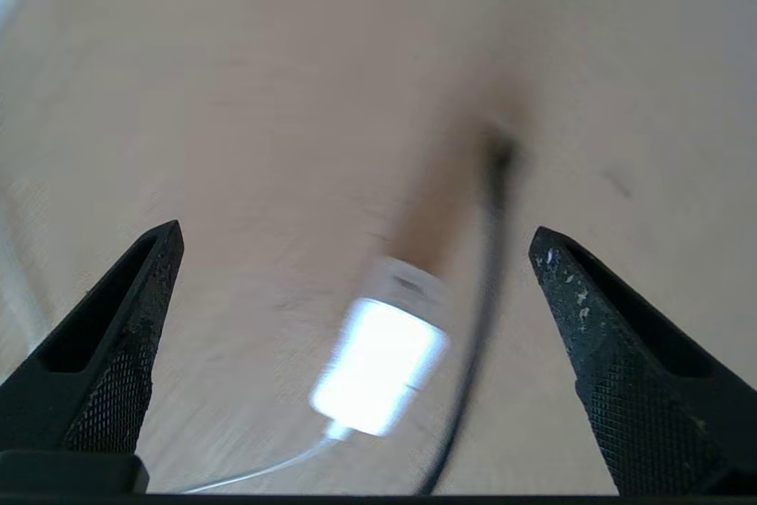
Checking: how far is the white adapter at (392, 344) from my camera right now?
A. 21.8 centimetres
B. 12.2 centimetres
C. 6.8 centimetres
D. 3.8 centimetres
A. 21.8 centimetres

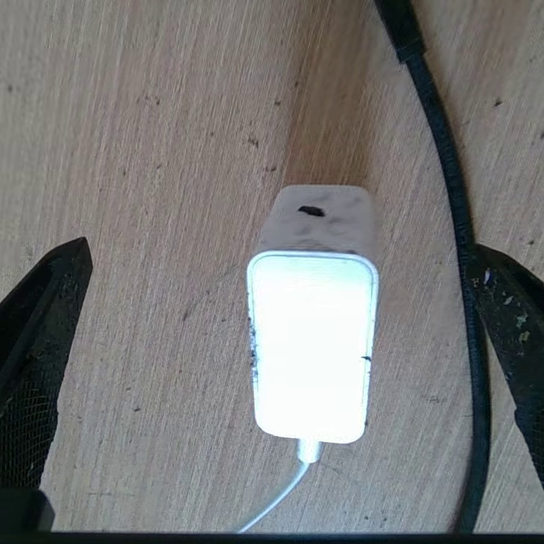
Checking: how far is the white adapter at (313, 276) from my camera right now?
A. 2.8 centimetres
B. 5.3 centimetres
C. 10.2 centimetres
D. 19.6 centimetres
C. 10.2 centimetres

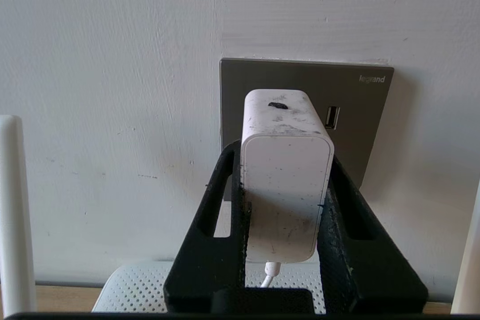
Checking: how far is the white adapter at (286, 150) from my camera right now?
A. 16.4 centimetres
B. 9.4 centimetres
B. 9.4 centimetres

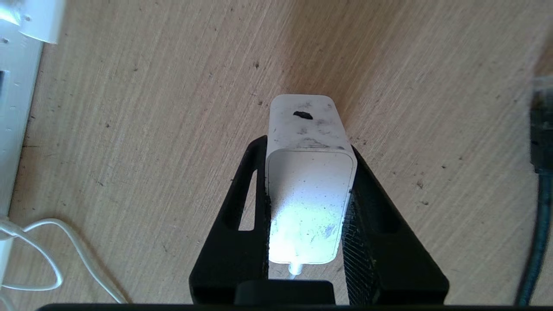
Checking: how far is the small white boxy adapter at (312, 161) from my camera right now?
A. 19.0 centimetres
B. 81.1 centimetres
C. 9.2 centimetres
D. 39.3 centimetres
C. 9.2 centimetres

